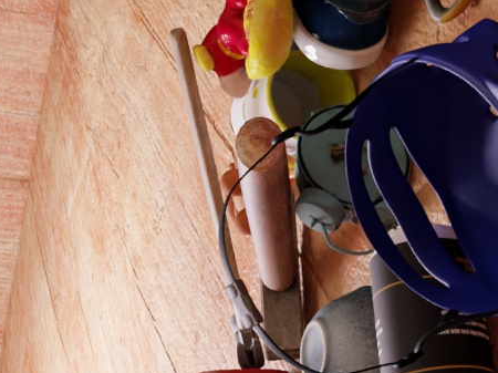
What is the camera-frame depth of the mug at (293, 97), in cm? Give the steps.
Opposite edges: (231, 127), (349, 72)
Real span across the line of sight: about 11.5 cm
Span in the image = sqrt((349 - 231)^2 + (127 - 72)^2) = 130 px
Focal length: about 1020 px
Depth = focal length * real span / span in the image = 1020 * 11.5 / 130 = 90.2 cm
